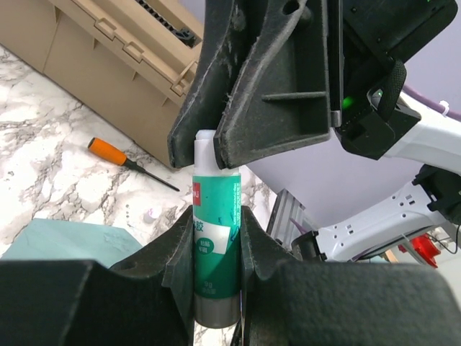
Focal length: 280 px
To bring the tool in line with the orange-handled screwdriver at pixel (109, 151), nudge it left.
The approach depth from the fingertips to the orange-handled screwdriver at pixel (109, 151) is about 26.9 cm.
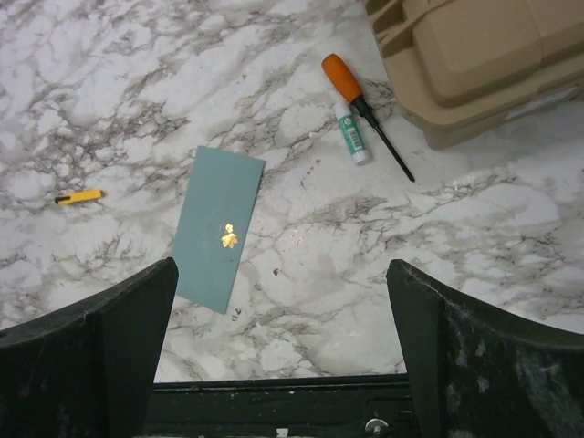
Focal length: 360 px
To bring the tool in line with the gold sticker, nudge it left.
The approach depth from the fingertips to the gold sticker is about 22.8 cm.
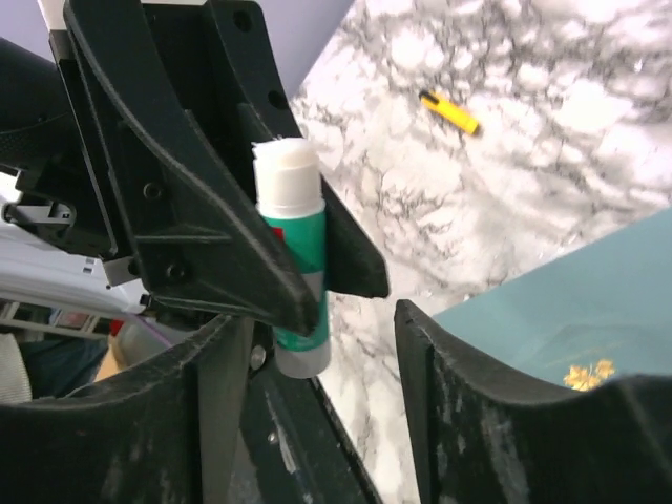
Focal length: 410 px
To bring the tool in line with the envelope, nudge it right.
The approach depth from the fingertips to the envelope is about 7.5 cm.
